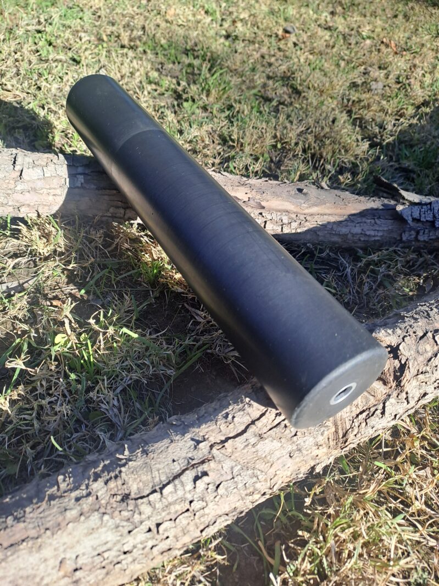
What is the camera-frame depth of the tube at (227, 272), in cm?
24.7
